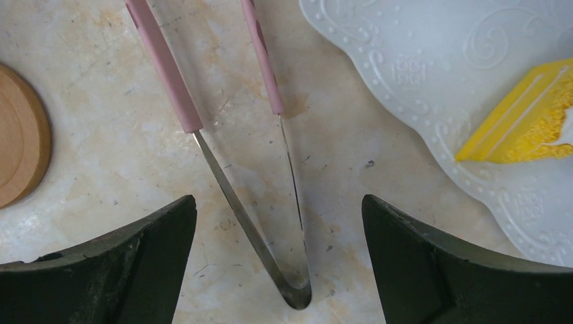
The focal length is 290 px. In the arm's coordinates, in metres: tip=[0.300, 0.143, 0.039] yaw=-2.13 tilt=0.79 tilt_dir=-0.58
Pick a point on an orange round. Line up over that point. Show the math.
Orange round: at (24, 126)
Going straight down, the gripper lands at: (278, 194)
Gap right in the image ≈ -0.143 m
Gap up in the image ≈ 0.039 m
Image right, in the arm's axes = (cos(yaw), sin(yaw)) = (cos(-2.13), sin(-2.13)) = (-0.531, -0.848)
Image up, in the arm's axes = (-sin(yaw), cos(yaw)) = (0.848, -0.531)
Move = gap right × image right + gap up × image up = -0.143 × (-0.531, -0.848) + 0.039 × (0.848, -0.531) = (0.109, 0.101) m
Goal = tip + move = (0.300, 0.143) + (0.109, 0.101) = (0.409, 0.244) m
Distance to move = √(0.109² + 0.101²) = 0.149 m
Lined up to begin with (within 0.02 m)? 0.149 ≥ 0.02, so no
